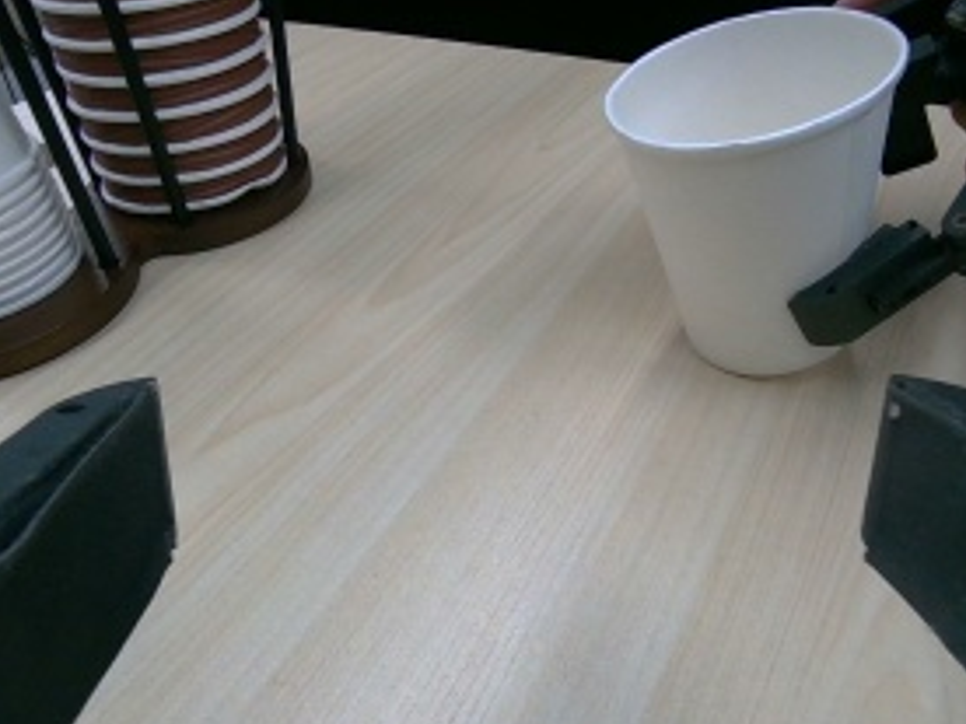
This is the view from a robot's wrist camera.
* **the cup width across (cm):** 7
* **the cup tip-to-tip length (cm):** 11
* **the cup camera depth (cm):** 20
